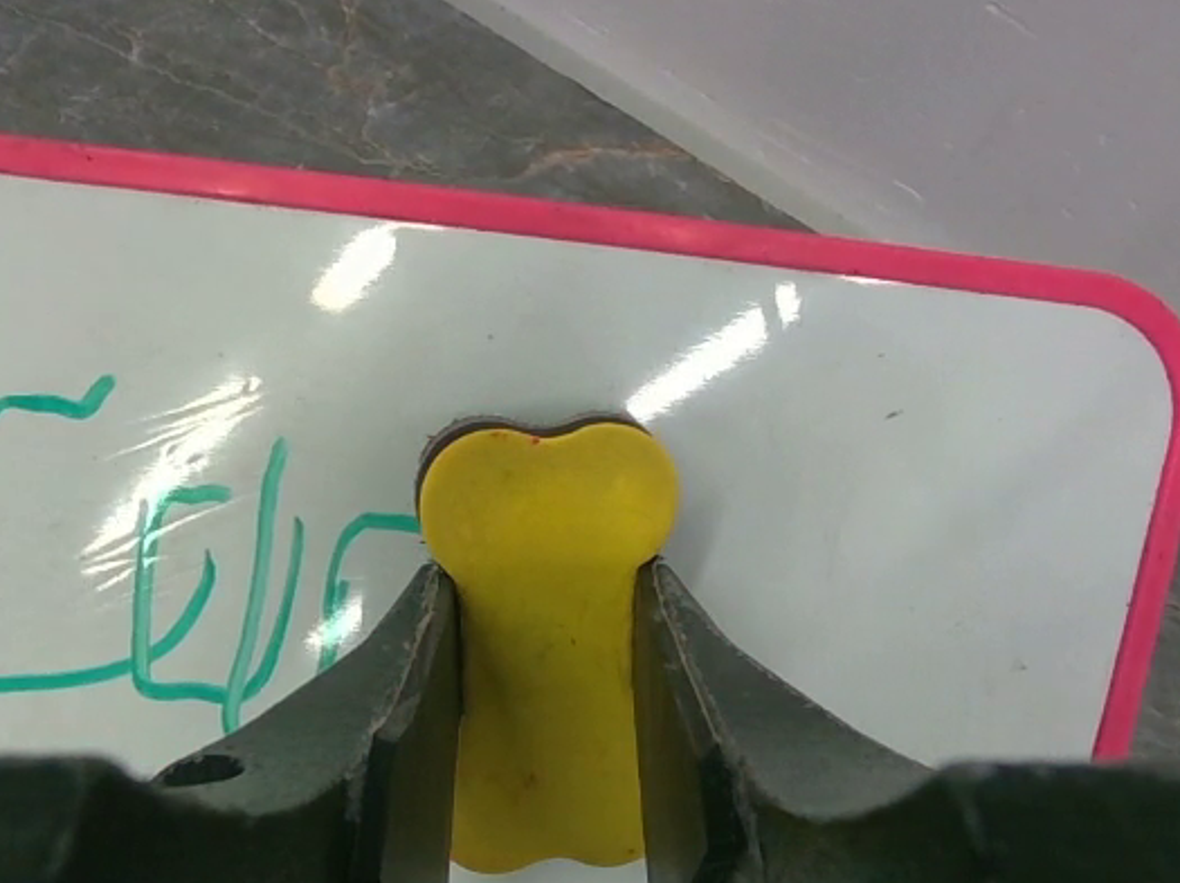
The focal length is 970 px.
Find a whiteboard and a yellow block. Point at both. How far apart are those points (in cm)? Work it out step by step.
Whiteboard: at (32, 410), depth ≈ 14.8 cm
Yellow block: at (549, 506), depth ≈ 13.7 cm
Gap in the image plane ≈ 8.1 cm
Depth gap = 14.8 - 13.7 = 1.1 cm
Distance = √(gap in the image plane² + depth gap²) = √(8.1² + 1.1²) = 8.2 cm
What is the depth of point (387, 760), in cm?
7.6
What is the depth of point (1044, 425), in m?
0.158
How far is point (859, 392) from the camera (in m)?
0.155
